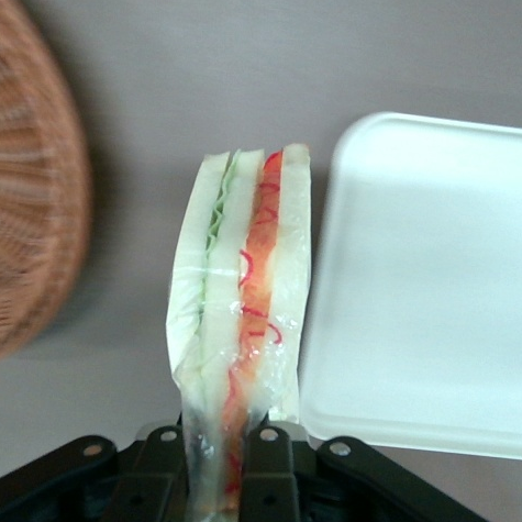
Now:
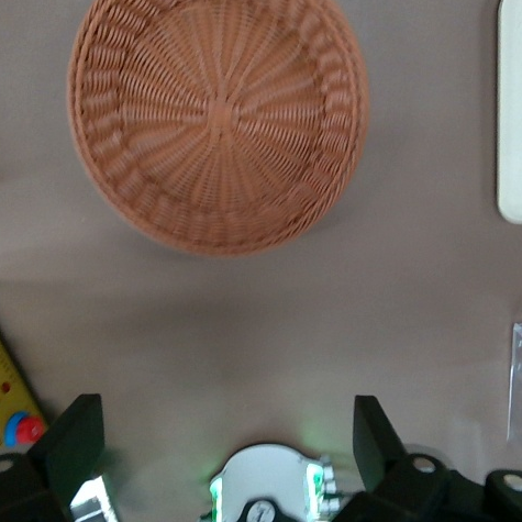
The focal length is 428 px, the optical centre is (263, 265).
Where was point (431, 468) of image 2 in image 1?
on the gripper
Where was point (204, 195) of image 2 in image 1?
out of view
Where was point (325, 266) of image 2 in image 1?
[49, 409]
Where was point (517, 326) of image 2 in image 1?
out of view
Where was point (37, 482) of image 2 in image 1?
on the gripper
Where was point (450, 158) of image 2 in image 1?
hidden
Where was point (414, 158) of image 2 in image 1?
hidden
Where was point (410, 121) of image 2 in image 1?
hidden
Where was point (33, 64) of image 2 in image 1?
out of view
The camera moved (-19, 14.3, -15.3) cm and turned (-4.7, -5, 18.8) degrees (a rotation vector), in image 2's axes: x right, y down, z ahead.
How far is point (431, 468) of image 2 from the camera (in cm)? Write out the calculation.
Match in image 1: it moves with the camera, so can't triangulate
Depth ≈ 10.1 cm
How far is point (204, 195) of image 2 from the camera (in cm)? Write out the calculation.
Match in image 1: out of view, so can't triangulate
Depth ≈ 49.4 cm
